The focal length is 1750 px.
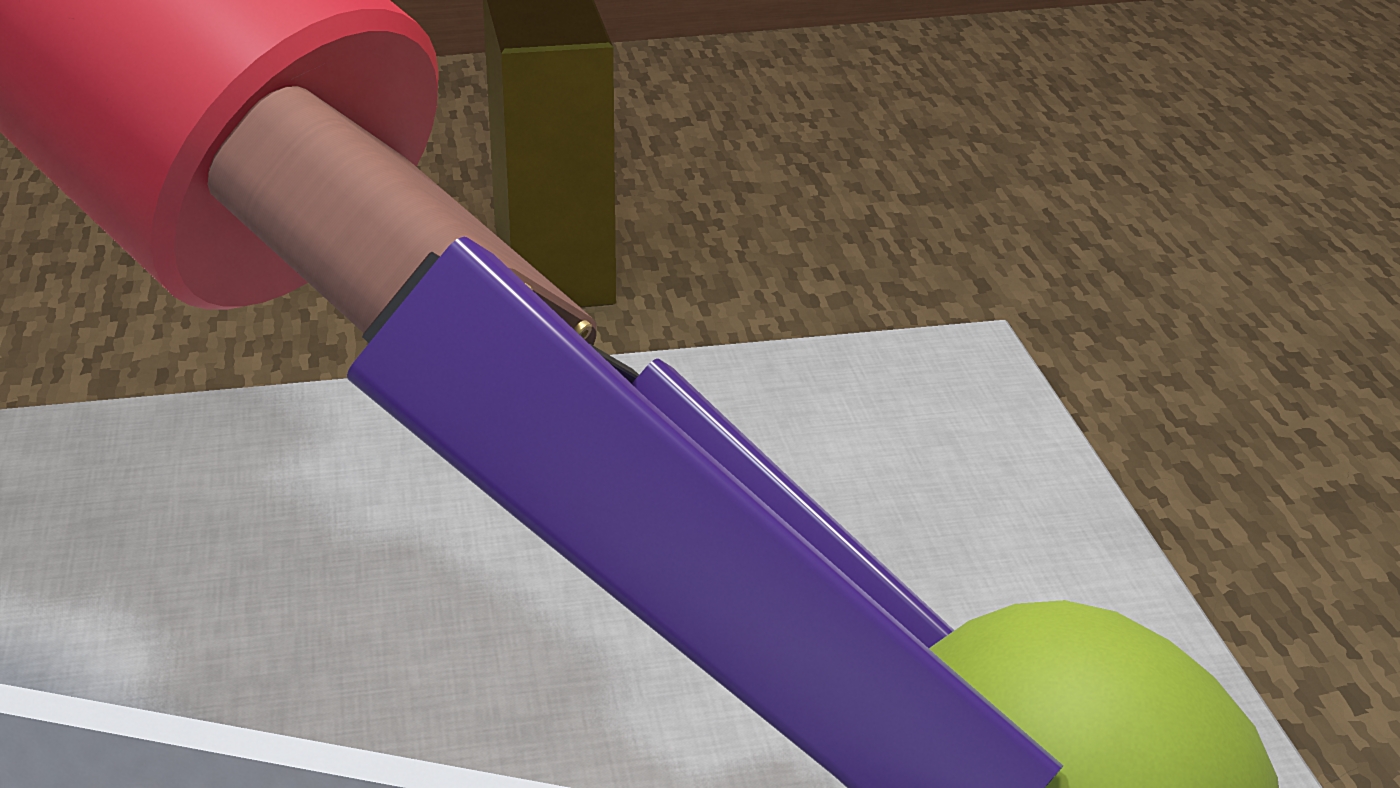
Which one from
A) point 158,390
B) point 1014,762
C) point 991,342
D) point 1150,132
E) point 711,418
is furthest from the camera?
point 1150,132

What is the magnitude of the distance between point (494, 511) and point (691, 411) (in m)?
0.22

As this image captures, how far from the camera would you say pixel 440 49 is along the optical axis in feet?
8.98

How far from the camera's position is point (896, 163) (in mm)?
2440

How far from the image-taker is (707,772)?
0.48 meters

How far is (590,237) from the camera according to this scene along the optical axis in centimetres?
203.8

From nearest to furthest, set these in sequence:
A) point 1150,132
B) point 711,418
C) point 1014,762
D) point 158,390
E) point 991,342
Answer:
point 1014,762, point 711,418, point 991,342, point 158,390, point 1150,132

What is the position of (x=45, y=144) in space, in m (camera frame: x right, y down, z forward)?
(-0.127, -0.048, 0.339)

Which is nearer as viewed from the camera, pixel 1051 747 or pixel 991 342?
pixel 1051 747

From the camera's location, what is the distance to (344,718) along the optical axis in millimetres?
491

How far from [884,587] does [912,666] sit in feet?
0.29

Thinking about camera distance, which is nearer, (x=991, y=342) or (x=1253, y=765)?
(x=1253, y=765)

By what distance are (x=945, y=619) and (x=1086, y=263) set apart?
68.40 inches

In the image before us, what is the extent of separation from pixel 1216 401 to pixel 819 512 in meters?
1.67

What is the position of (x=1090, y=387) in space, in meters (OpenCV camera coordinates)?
(0.436, -0.007, 1.959)

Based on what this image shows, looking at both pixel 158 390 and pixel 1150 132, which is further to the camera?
pixel 1150 132

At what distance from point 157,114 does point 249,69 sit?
0.02 meters

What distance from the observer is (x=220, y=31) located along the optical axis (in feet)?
1.05

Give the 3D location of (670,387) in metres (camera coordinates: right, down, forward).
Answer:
(-0.006, -0.001, 0.372)

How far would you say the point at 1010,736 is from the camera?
25.6 centimetres

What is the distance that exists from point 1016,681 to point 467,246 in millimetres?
109

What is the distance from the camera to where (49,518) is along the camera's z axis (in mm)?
567

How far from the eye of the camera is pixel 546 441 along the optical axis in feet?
0.87
